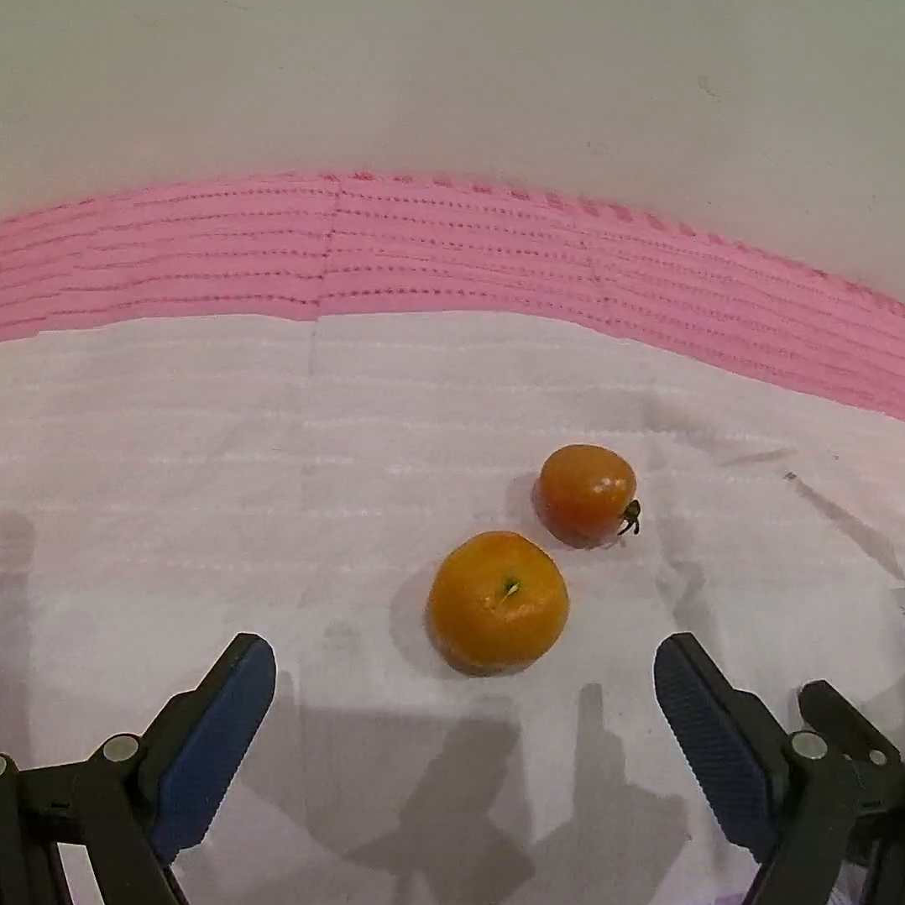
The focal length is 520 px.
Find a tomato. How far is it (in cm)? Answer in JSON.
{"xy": [587, 495], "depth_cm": 16.3}
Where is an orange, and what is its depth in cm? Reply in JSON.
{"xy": [499, 602], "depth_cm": 13.2}
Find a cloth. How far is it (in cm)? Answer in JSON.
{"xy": [217, 463], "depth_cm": 17.0}
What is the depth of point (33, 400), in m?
0.167
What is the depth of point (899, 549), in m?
0.201
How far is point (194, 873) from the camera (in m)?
0.103
